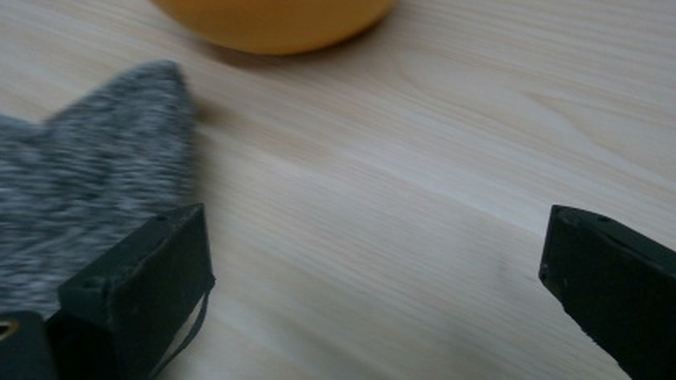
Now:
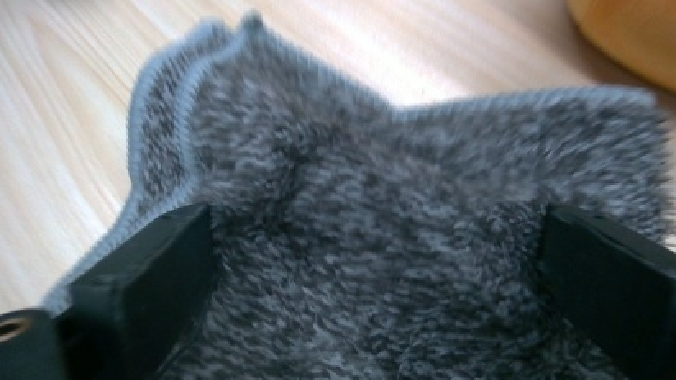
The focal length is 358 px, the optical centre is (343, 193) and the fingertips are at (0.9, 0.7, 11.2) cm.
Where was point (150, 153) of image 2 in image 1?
out of view
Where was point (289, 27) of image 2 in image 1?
out of view
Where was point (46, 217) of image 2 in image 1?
out of view
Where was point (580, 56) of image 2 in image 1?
[214, 49]
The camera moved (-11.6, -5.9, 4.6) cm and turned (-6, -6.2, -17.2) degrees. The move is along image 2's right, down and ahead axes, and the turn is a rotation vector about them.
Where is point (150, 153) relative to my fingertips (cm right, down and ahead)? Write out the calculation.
Match in image 1: out of view, so can't triangulate
Depth ~ 10.3 cm
Right of the camera = (x - centre x) * depth / focal length = (150 - 343) * 10.3 / 358 = -5.6 cm
Down from the camera = (y - centre y) * depth / focal length = (153 - 193) * 10.3 / 358 = -1.2 cm
From the fingertips = (right, down, depth) - fingertips = (-5.6, -1.2, 10.3) - (0.9, 0.7, 11.2) = (-6.5, -1.9, -0.9) cm
Would closing now pinch that exact spot? no
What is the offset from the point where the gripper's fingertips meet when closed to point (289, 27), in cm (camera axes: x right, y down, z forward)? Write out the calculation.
Match in image 1: out of view, so can't triangulate
Depth ~ 15.7 cm
Right of the camera = (x - centre x) * depth / focal length = (289 - 343) * 15.7 / 358 = -2.4 cm
Down from the camera = (y - centre y) * depth / focal length = (27 - 193) * 15.7 / 358 = -7.3 cm
From the fingertips = (right, down, depth) - fingertips = (-2.4, -7.3, 15.7) - (0.9, 0.7, 11.2) = (-3.3, -8.0, 4.5) cm
Would closing now pinch that exact spot? no
